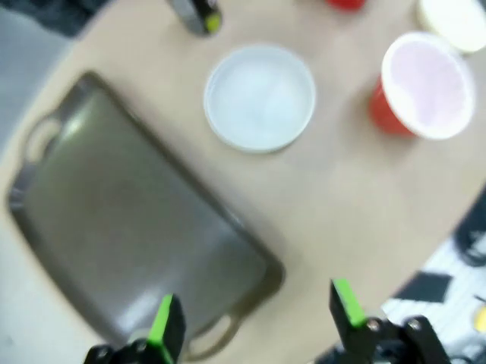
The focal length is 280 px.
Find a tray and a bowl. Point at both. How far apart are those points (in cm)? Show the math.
Tray: at (136, 219), depth ≈ 31.7 cm
Bowl: at (260, 98), depth ≈ 29.2 cm
Difference across the image ≈ 20.1 cm
Depth difference = 31.7 - 29.2 = 2.5 cm
Distance = sqrt(difference across the image^2 + depth difference^2) = sqrt(20.1^2 + 2.5^2) = 20.3 cm
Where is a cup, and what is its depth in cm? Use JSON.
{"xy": [424, 86], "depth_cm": 20.5}
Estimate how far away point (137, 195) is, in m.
0.32
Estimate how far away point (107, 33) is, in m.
0.32
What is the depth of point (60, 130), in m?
0.32
